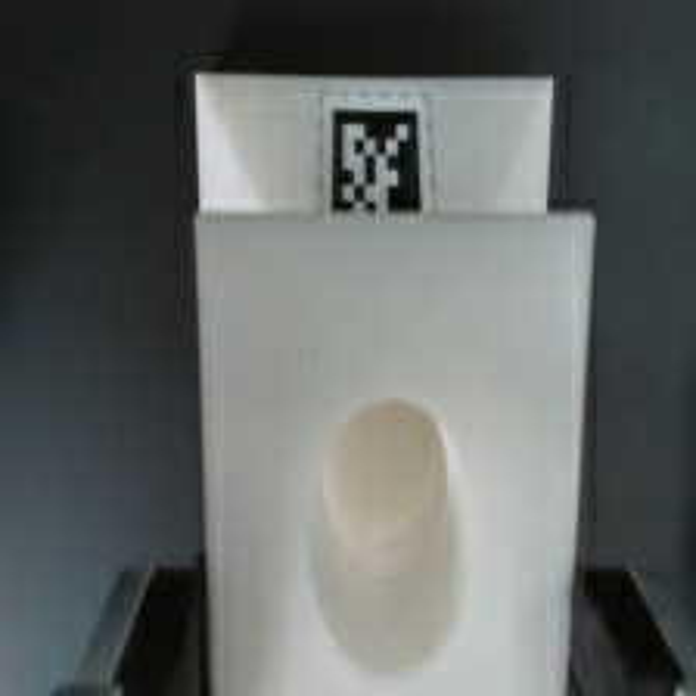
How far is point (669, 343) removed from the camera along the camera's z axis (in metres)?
0.140

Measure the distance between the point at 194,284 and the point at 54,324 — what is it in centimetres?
3.9

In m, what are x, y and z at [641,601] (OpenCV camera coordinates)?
(0.044, 0.022, 0.075)

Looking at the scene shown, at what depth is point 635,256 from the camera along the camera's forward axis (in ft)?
0.450

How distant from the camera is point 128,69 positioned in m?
0.129

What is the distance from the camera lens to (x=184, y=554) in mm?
144

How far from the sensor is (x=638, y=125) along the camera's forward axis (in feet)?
0.437

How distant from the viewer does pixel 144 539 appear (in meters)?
0.143

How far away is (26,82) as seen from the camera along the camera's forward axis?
0.420 feet

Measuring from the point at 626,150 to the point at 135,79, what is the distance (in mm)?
132

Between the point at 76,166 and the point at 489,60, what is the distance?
111 millimetres

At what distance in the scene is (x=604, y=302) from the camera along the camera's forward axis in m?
0.138

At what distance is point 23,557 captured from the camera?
0.469 ft

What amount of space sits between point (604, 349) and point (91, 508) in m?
0.149

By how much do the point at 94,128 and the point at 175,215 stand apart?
0.024m

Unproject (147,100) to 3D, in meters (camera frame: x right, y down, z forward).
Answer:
(-0.054, -0.036, 0.129)

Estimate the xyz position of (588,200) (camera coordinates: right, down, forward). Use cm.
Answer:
(6.5, -2.2, 13.5)
